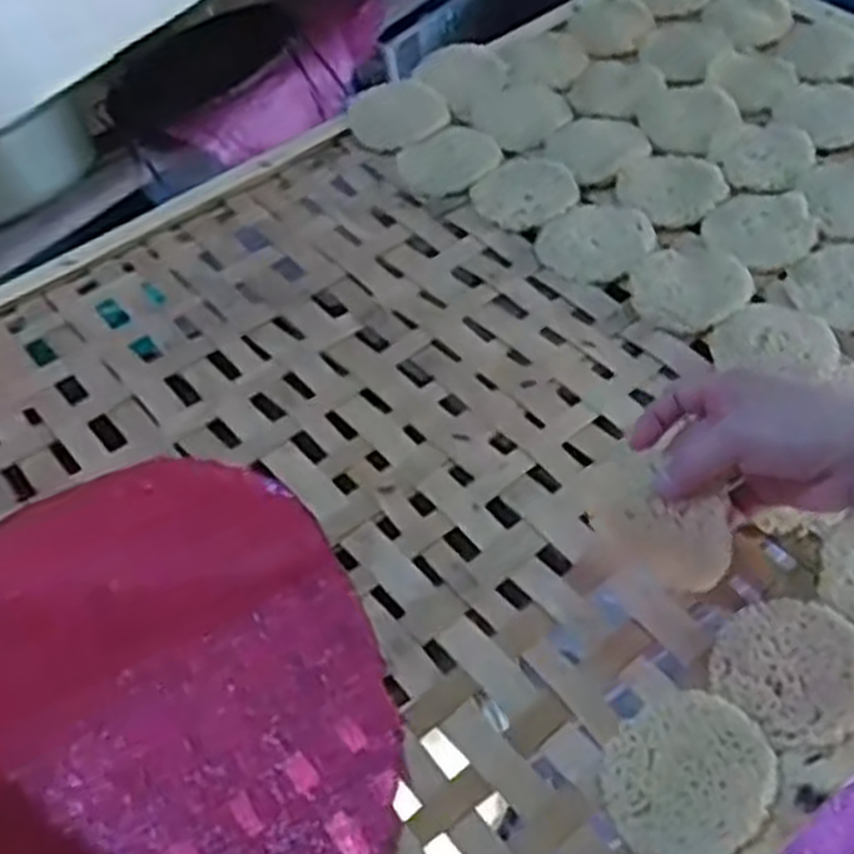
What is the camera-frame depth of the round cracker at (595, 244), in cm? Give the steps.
Edge pixels: (533, 244), (657, 244)
Actual size across the line of sight ≈ 8.7 cm
Apparent size = 657 - 533 = 124 px
Focal length ≈ 970 px
Distance = focal length × actual size / apparent size = 970 × 8.7 / 124 = 68.1 cm
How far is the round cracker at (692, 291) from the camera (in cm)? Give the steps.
Edge pixels: (629, 288), (755, 288)
Actual size across the line of sight ≈ 8.4 cm
Apparent size = 755 - 629 = 126 px
Distance = focal length × actual size / apparent size = 970 × 8.4 / 126 = 64.7 cm
